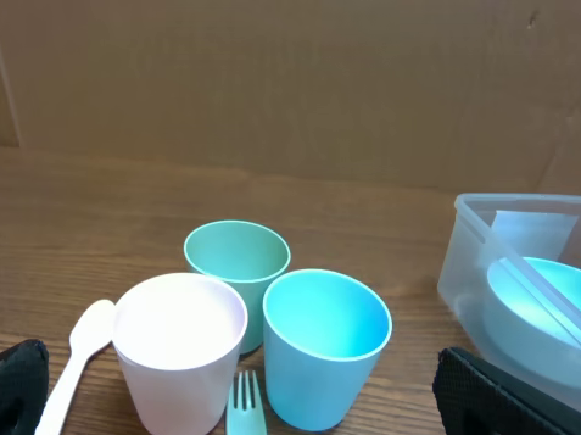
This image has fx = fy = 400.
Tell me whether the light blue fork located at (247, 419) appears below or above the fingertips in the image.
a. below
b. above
a
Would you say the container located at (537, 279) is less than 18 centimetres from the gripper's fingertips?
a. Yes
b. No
b
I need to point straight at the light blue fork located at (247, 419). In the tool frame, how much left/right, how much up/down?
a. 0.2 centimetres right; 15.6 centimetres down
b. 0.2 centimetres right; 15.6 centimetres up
a
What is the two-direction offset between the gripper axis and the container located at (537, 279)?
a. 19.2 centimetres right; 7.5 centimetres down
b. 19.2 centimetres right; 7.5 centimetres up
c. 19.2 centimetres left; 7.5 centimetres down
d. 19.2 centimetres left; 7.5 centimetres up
a
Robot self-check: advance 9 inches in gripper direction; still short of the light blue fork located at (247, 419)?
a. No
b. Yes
a
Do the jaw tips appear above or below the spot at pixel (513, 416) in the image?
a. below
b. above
b
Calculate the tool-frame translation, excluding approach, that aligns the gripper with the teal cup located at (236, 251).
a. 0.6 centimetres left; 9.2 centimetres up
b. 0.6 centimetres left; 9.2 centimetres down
b
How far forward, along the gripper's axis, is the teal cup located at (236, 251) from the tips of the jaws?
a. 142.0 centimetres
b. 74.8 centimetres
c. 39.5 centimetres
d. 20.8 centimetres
d
